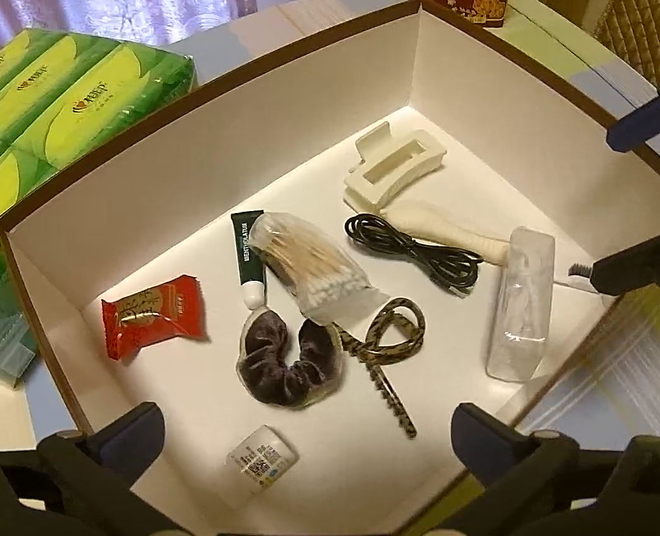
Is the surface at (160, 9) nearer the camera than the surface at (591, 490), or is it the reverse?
The surface at (591, 490).

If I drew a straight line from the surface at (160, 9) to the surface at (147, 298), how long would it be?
126.9 cm.

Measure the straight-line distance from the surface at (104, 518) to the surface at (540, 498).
7.5 cm.

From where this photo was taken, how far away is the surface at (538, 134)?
31.5 cm.

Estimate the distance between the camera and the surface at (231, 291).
31.9 cm.

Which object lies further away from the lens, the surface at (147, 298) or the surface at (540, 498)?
The surface at (147, 298).

